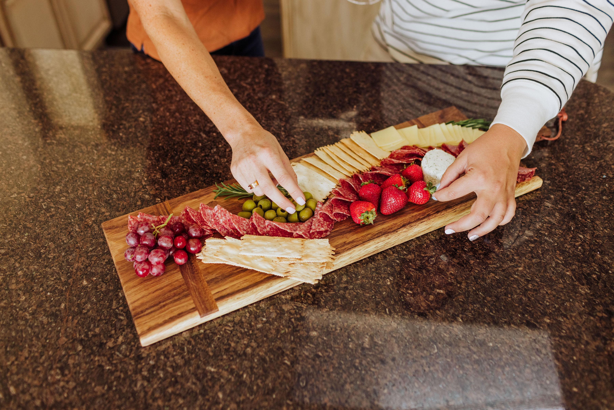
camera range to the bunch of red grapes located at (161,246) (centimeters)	62.4
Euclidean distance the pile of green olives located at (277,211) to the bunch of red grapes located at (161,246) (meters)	0.161
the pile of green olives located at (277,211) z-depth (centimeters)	68.6
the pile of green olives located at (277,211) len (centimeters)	10.6
